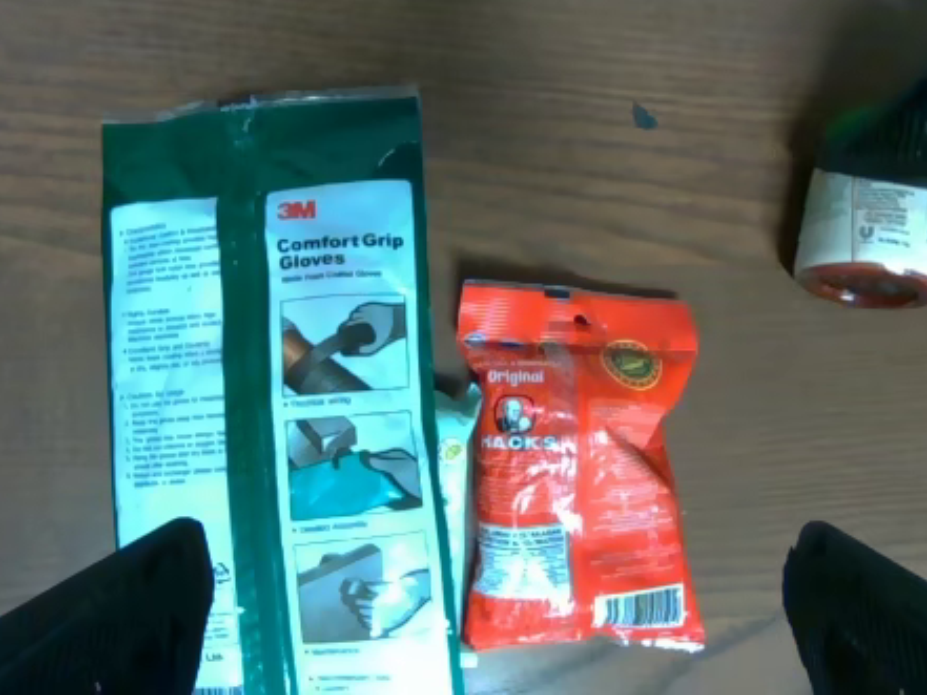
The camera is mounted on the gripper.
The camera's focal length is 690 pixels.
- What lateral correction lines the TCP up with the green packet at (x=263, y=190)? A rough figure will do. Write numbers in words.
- Ten centimetres to the left
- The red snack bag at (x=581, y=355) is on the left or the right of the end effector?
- Right
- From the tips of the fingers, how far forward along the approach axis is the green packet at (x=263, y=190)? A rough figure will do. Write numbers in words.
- Twenty-one centimetres
